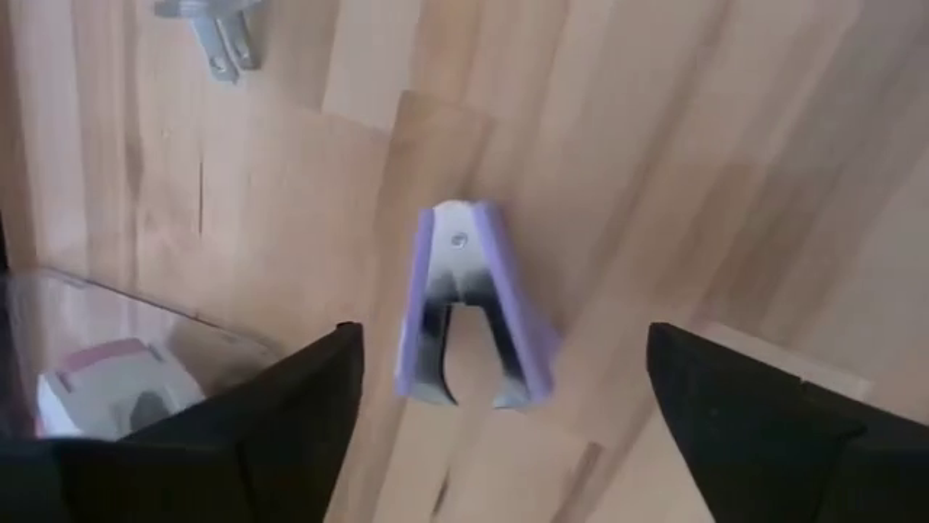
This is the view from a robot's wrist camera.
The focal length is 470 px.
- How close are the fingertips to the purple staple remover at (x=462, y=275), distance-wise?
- 24 millimeters, roughly.
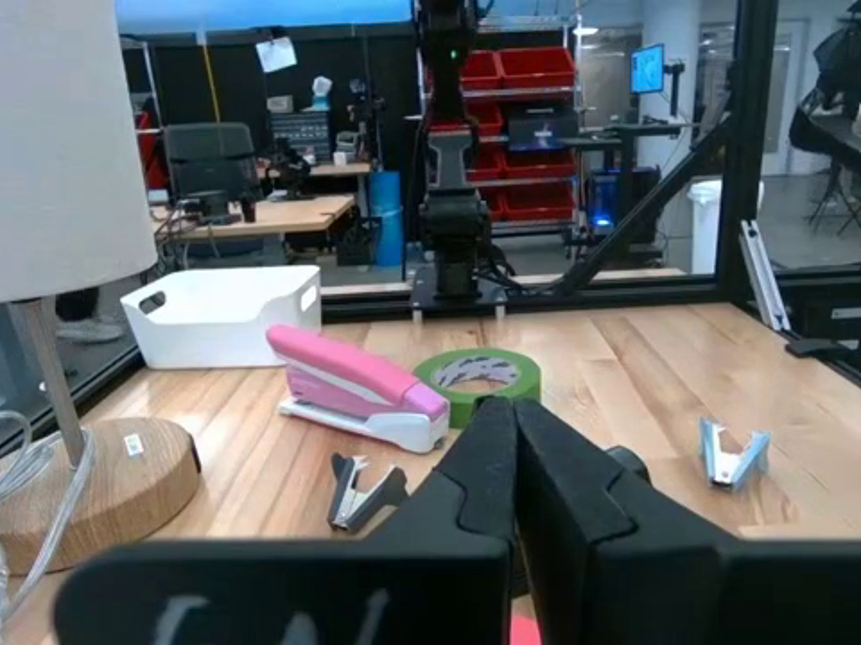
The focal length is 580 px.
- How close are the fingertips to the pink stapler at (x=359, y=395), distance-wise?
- 377 millimeters, roughly.
